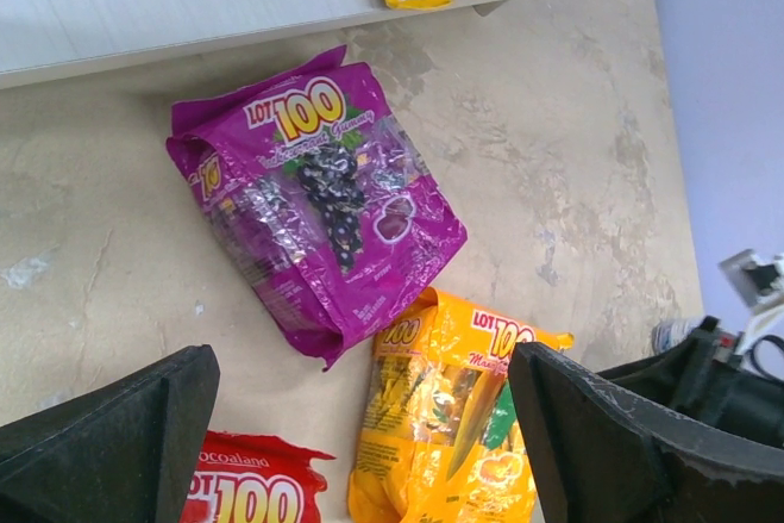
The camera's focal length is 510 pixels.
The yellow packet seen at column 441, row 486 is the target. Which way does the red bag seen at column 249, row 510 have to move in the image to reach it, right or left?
Right.
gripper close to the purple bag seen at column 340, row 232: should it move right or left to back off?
Right.
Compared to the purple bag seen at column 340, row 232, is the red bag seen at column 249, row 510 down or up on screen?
Down.
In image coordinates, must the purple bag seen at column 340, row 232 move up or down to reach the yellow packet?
Down.
